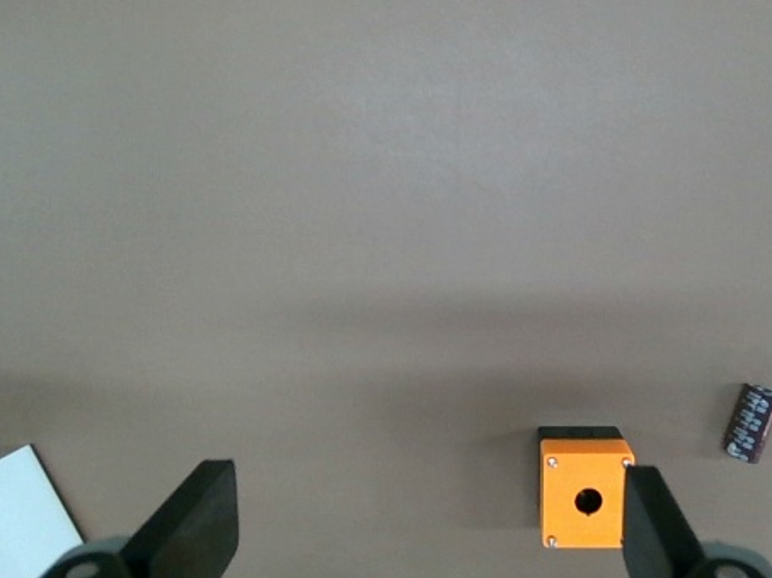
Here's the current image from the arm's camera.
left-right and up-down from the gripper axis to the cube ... 9.6cm to the right, 18.6cm down
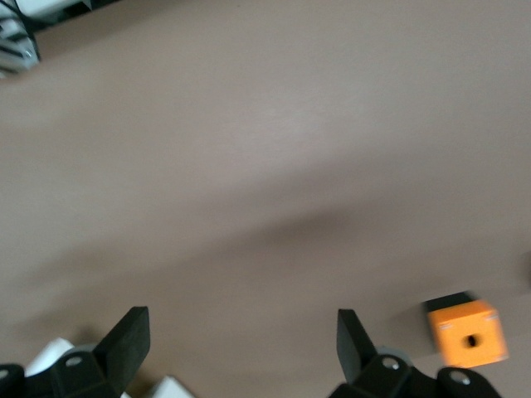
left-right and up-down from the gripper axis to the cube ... 29.4cm to the right, 15.9cm down
